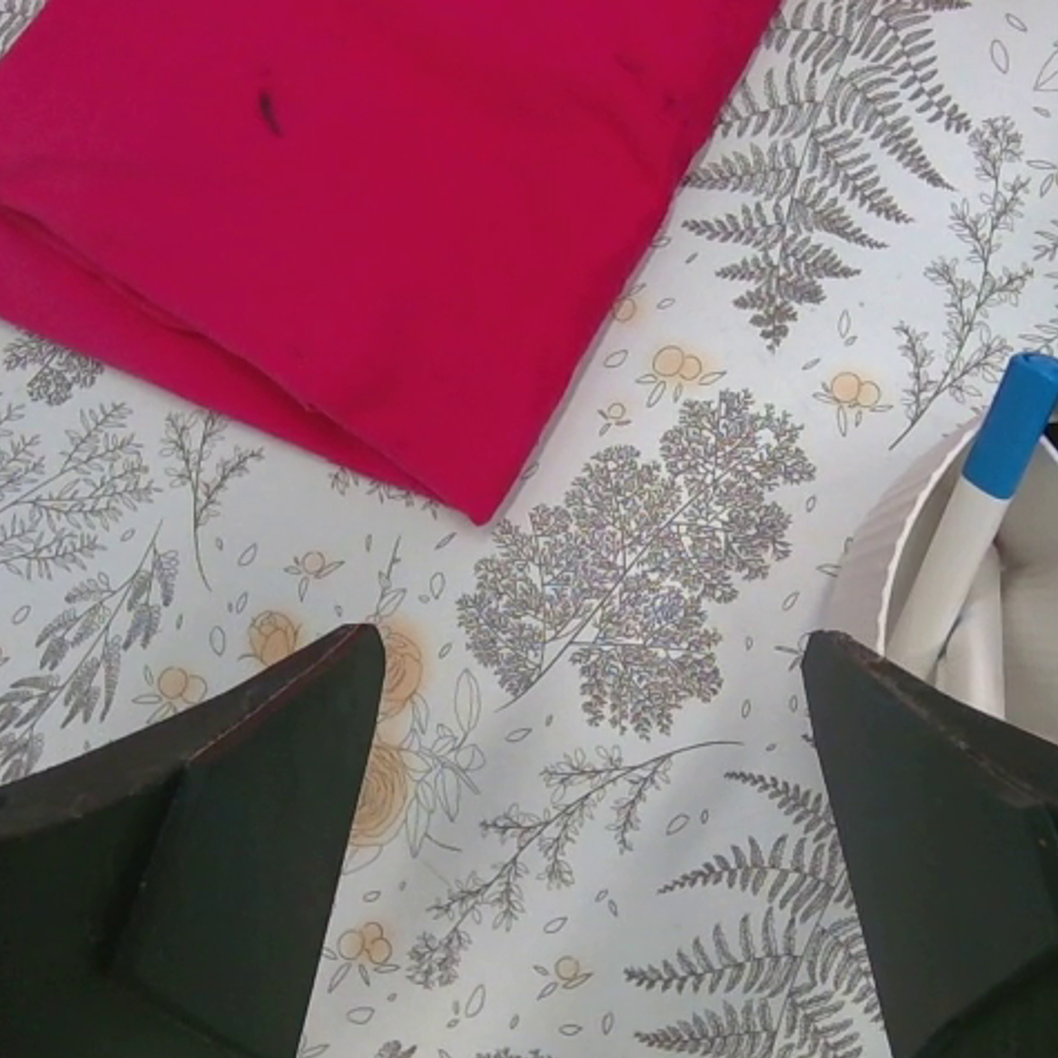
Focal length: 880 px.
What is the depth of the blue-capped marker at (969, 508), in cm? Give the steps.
True size ≈ 1.2 cm
Edges: (950, 500), (998, 522)
Size in pixels = sqrt((998 - 950)^2 + (522 - 500)^2) = 53 px
Depth = focal length * true size / size in pixels = 880 * 1.2 / 53 = 19.9 cm
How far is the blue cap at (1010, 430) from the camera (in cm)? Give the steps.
True size ≈ 3.2 cm
Edges: (983, 491), (1045, 355)
Size in pixels = sqrt((1045 - 983)^2 + (491 - 355)^2) = 149 px
Depth = focal length * true size / size in pixels = 880 * 3.2 / 149 = 18.9 cm
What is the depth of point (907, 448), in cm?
28.9
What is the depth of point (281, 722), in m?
0.105
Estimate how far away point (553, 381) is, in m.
0.282
